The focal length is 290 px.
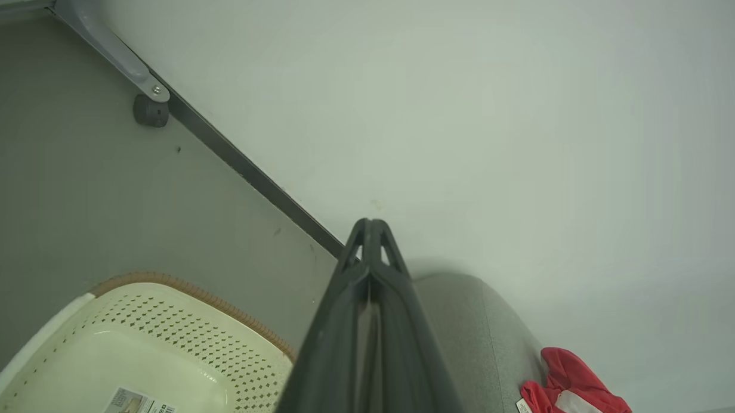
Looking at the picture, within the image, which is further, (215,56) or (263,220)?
(263,220)

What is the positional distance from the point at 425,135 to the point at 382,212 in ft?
0.690

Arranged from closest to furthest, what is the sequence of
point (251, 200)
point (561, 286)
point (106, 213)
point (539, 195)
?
point (106, 213) → point (539, 195) → point (251, 200) → point (561, 286)

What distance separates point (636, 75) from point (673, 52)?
0.171ft

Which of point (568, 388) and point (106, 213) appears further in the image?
point (568, 388)

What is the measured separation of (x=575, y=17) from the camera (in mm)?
382

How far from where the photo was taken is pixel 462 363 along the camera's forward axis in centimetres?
53.9

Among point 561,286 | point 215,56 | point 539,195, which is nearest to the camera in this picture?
point 215,56

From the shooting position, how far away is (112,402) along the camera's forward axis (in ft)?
1.136

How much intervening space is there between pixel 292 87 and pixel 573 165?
21.04 inches

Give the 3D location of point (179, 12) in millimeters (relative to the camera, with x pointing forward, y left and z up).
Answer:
(444, 305, 315)

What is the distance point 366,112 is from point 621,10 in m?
0.395

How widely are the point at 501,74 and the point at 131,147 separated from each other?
0.627 metres

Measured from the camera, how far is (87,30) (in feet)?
1.357

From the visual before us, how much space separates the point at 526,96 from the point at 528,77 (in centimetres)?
3.0

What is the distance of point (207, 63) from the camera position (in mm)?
494

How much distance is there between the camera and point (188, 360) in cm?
42.1

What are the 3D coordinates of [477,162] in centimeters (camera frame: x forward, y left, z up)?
(55.3, -21.3, 8.4)

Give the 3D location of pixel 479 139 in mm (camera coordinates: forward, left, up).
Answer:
(521, -204, 123)

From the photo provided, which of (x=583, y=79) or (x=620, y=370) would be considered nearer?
(x=583, y=79)

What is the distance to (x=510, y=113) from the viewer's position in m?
0.483

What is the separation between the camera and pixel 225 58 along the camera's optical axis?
1.587 ft

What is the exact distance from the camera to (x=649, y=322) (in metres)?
0.785
